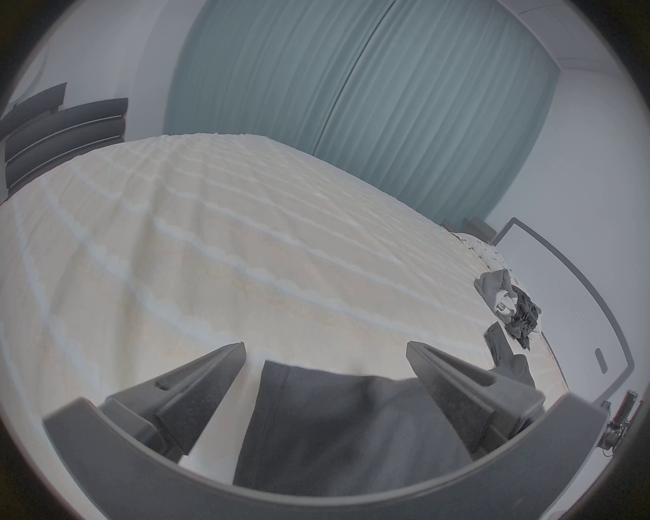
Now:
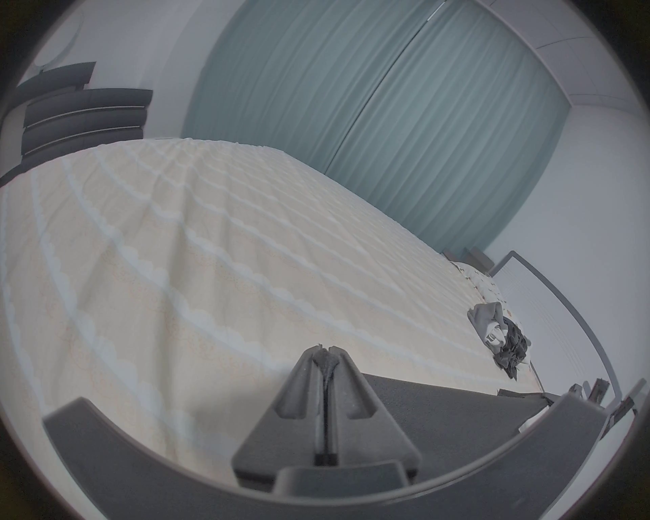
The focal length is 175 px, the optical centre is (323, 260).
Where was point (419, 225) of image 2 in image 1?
[415, 199]
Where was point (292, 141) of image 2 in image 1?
[275, 127]
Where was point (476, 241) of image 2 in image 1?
[475, 211]
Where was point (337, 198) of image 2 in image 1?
[325, 177]
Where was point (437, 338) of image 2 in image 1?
[445, 311]
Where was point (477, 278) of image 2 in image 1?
[480, 247]
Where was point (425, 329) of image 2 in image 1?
[431, 302]
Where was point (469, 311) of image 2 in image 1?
[476, 280]
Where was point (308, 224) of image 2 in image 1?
[292, 201]
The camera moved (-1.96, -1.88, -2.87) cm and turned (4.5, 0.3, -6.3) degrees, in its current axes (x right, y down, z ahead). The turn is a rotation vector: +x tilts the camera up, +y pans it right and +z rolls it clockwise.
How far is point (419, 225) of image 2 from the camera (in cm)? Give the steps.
Same point in image 1: (415, 199)
Lens distortion: too large to triangulate
Depth by eye ≈ 148.0 cm
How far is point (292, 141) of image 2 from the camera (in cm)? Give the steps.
Same point in image 1: (275, 127)
Lens distortion: too large to triangulate
Depth by eye ≈ 131.5 cm
